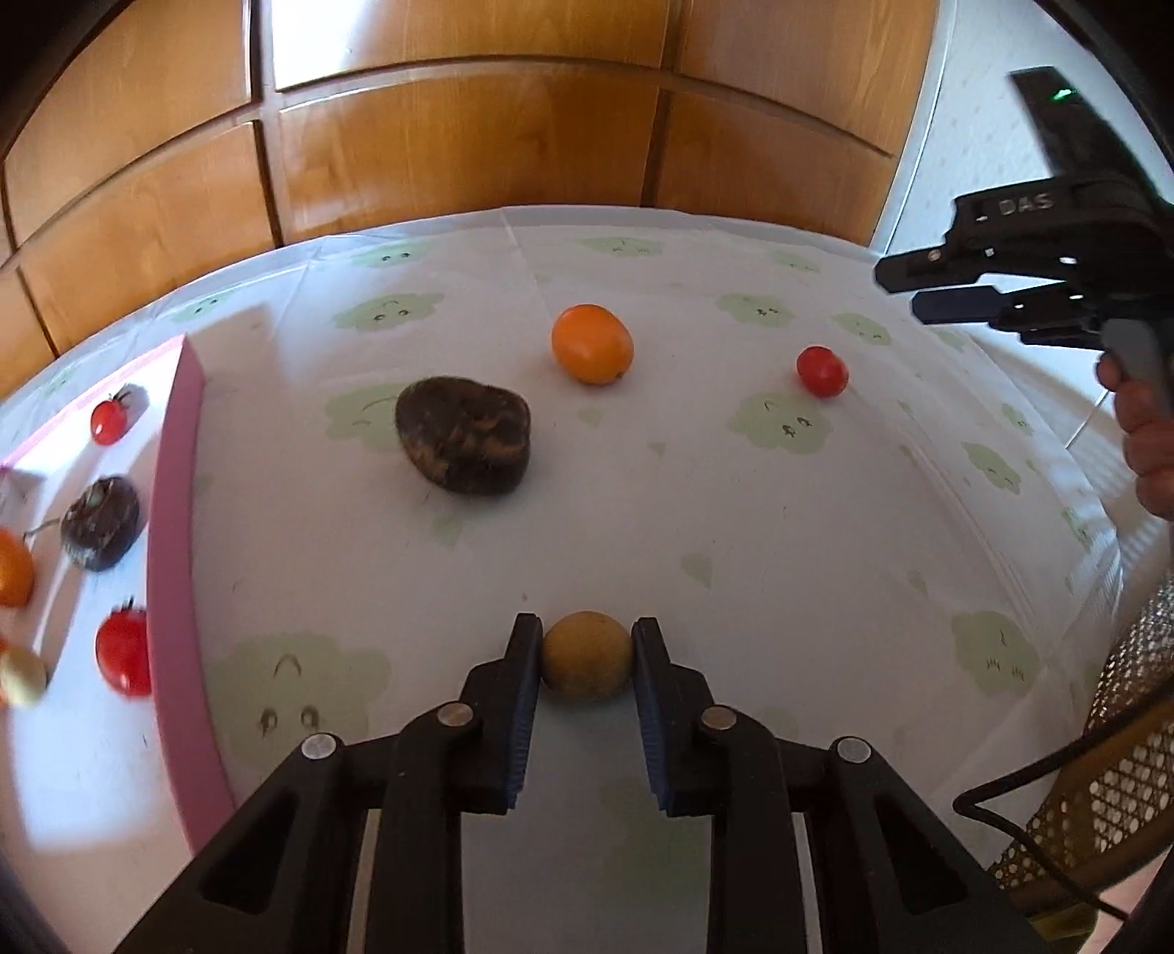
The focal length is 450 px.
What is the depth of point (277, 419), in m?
0.17
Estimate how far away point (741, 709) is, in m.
0.12
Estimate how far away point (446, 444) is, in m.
0.13
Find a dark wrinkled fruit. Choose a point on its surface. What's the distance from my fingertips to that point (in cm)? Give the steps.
Where the fingertips would meet: at (582, 628), depth ≈ 13.1 cm
Dark wrinkled fruit: at (462, 432), depth ≈ 13.6 cm
Forward = object depth - fingertip depth = 13.6 - 13.1 = 0.5 cm
Right of the fingertips ≈ -3.8 cm
Down from the fingertips ≈ -5.9 cm
Straight-line distance = √(forward² + right² + down²) = √(0.5² + (-3.8)² + (-5.9)²) = 7.0 cm
